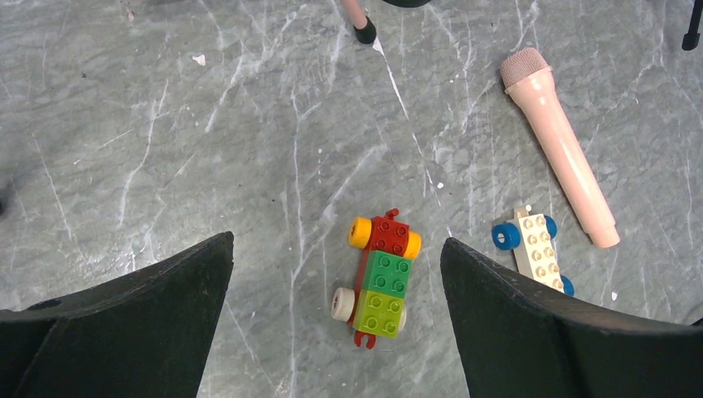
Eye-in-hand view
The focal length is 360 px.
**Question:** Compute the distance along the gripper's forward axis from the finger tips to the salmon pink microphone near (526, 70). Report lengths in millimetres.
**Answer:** Around 264 mm

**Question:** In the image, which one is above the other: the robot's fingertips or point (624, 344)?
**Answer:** The robot's fingertips

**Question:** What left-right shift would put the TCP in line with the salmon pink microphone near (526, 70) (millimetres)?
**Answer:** 188 mm to the right

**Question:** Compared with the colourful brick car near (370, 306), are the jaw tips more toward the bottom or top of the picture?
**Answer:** Top

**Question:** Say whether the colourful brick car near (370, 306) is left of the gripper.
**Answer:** No

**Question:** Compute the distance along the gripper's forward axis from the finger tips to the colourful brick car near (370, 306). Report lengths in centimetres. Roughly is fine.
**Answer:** Around 3 cm

